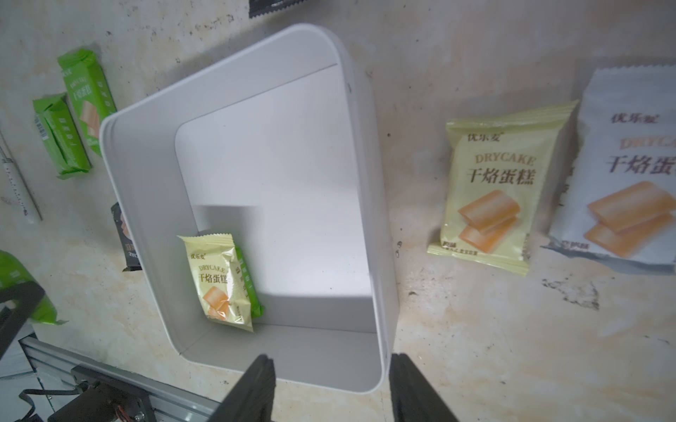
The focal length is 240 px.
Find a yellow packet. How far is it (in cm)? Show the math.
Position in the image: (219, 281)
Edge pixels: (207, 235), (235, 327)
Size in pixels = sqrt((235 - 207)^2 + (327 - 235)^2) = 96 px
True size: about 7.8 cm
Distance = focal length * true size / size in pixels = 240 * 7.8 / 96 = 19.5 cm
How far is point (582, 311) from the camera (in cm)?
13.9
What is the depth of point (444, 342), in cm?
17.4
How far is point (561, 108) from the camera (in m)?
0.112
